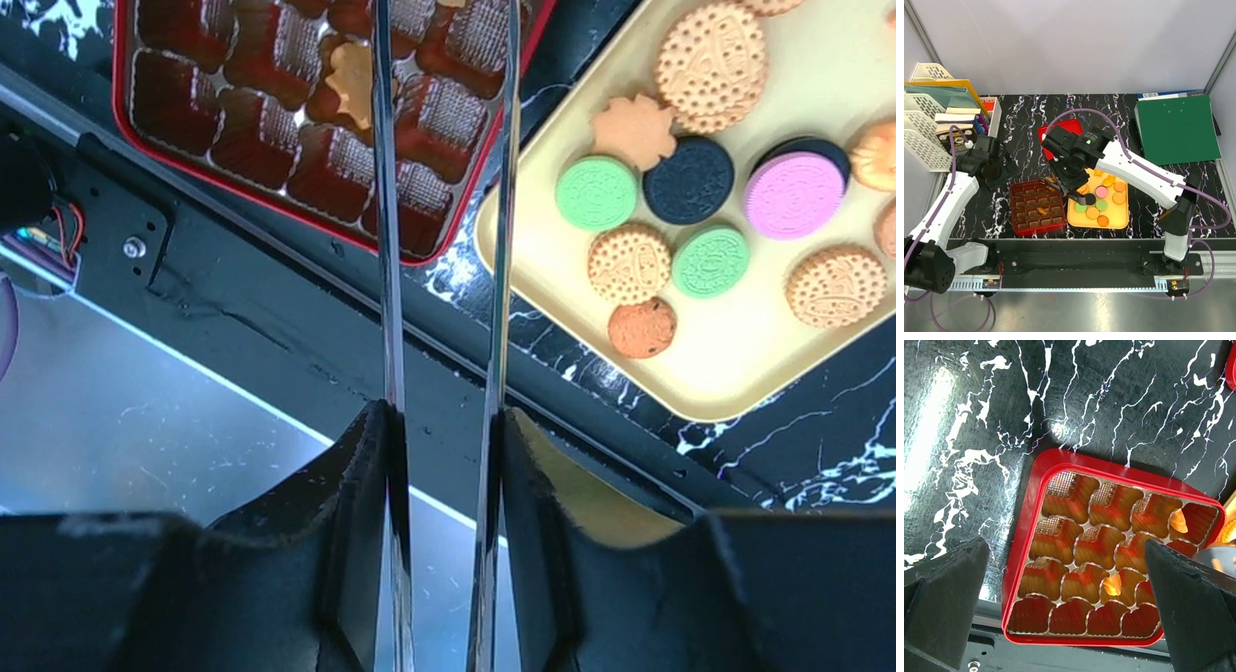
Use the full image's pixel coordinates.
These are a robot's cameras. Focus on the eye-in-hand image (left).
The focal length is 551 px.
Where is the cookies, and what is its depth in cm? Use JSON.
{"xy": [689, 181], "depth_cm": 28.6}
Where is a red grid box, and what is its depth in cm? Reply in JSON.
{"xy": [267, 98], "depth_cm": 27.5}
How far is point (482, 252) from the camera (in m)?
0.328
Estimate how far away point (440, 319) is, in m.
0.389
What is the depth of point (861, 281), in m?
0.300
